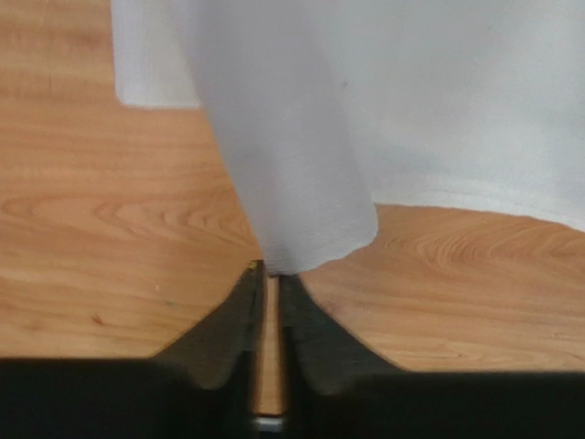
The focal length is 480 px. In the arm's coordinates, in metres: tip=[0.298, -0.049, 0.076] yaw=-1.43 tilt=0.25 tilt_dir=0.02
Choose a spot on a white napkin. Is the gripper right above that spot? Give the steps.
White napkin: pixel (470, 74)
Where the gripper would land: (269, 200)
Gap right in the image ≈ 0.080 m
Gap up in the image ≈ 0.036 m
Image right, in the arm's axes = (cos(yaw), sin(yaw)) = (cos(-1.43), sin(-1.43)) = (0.140, -0.990)
Image up, in the arm's axes = (-sin(yaw), cos(yaw)) = (0.990, 0.140)
Move = gap right × image right + gap up × image up = 0.080 × (0.140, -0.990) + 0.036 × (0.990, 0.140) = (0.047, -0.074) m
Goal = tip + move = (0.298, -0.049) + (0.047, -0.074) = (0.345, -0.123) m
Length of the move = √(0.047² + (-0.074)²) = 0.088 m
Lined up (within 0.02 m)? 0.088 ≥ 0.02, so no
